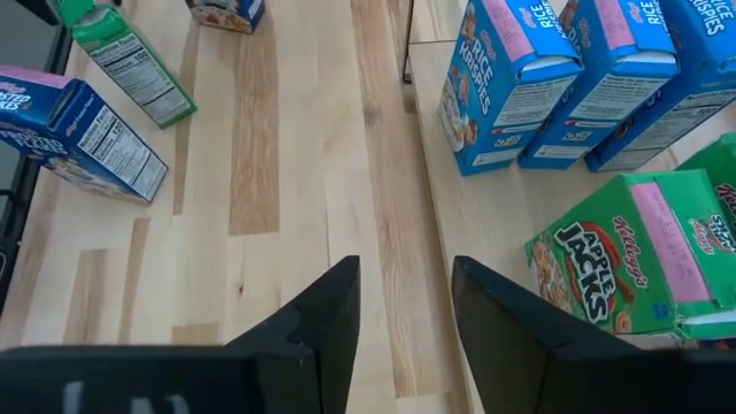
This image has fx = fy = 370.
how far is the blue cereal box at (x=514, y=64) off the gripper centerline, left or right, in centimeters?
right by 6.5
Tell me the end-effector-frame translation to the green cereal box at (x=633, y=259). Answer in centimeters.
right by 11.1 / down by 2.6 / forward by 5.6
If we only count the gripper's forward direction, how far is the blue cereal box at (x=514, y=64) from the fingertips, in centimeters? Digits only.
11.5
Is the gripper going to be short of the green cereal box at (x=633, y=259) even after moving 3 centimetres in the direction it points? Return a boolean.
True
